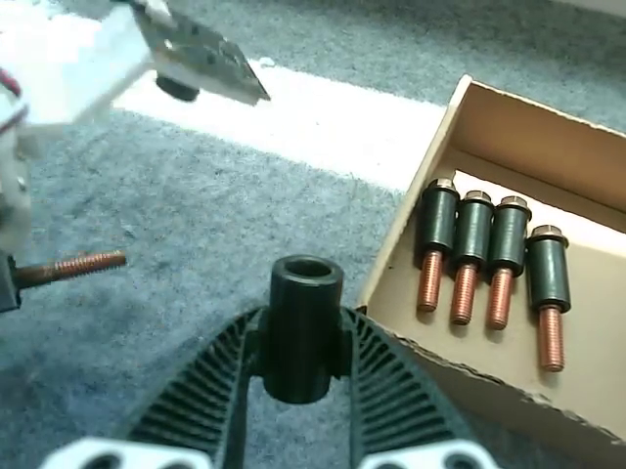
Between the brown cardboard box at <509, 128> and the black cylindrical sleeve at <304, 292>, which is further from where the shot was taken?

brown cardboard box

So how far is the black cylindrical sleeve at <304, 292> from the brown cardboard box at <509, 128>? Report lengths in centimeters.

19.3

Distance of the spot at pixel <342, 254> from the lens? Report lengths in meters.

0.234

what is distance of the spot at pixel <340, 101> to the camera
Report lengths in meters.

0.297

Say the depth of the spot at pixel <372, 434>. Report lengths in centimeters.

8.1

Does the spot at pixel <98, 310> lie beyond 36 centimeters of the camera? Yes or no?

No

